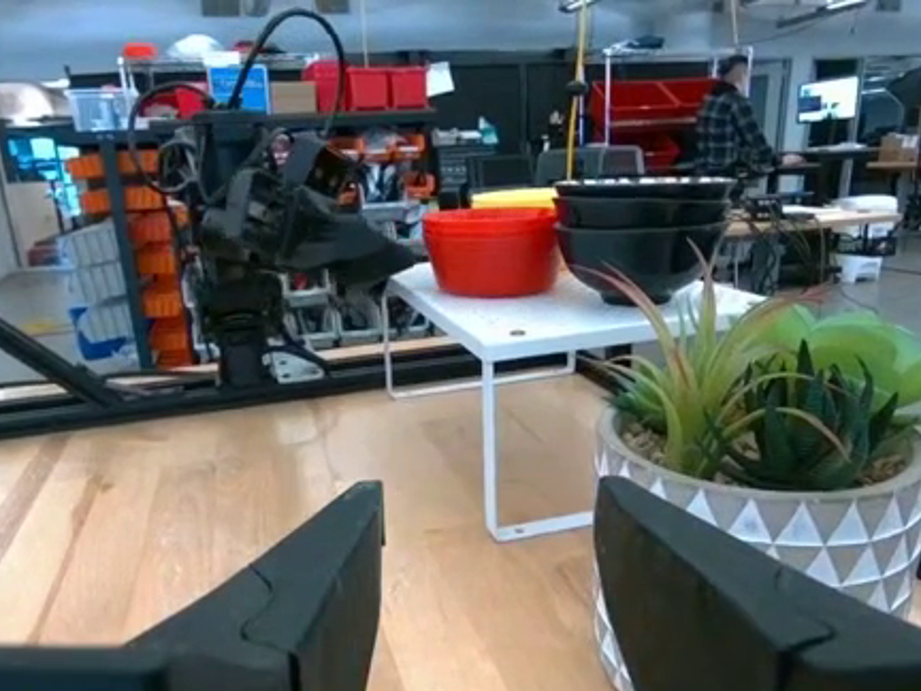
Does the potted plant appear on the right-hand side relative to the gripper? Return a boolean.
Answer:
True
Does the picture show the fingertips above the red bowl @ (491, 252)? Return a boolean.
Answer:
False.
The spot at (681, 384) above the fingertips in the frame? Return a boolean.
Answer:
True.
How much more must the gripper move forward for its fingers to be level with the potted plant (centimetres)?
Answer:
~14.2 centimeters.
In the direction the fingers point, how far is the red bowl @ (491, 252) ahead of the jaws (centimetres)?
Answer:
~41.7 centimeters.
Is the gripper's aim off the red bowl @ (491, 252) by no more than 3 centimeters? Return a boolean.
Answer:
False
